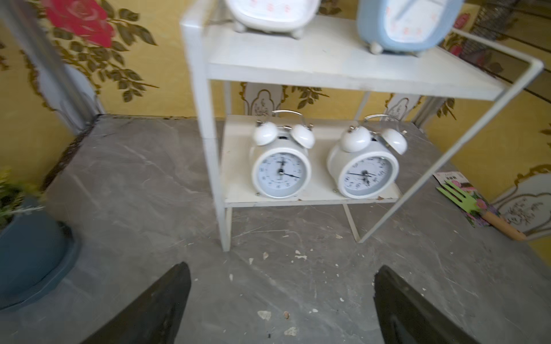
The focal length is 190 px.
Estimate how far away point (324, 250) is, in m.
0.402
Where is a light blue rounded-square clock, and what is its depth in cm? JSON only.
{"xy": [399, 25], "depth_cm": 18.1}
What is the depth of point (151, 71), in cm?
53.9
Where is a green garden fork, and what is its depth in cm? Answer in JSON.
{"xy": [460, 197], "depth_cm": 54.1}
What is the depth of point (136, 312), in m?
0.064
